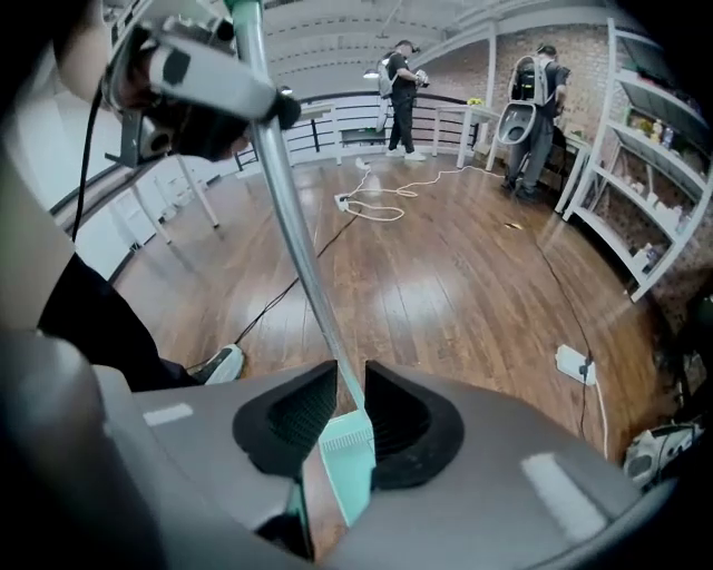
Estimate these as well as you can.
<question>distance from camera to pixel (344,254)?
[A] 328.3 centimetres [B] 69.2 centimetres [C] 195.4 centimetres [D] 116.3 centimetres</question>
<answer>B</answer>
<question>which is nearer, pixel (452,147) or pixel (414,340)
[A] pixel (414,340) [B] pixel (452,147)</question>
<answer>A</answer>
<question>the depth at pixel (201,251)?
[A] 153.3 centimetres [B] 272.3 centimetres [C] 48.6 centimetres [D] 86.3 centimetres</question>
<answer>D</answer>
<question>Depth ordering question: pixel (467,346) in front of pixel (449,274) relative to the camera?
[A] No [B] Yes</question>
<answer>B</answer>
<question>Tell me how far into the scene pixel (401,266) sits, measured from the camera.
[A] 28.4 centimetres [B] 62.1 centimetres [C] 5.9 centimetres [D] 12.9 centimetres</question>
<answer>B</answer>
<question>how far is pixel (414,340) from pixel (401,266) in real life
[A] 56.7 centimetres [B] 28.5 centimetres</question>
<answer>B</answer>
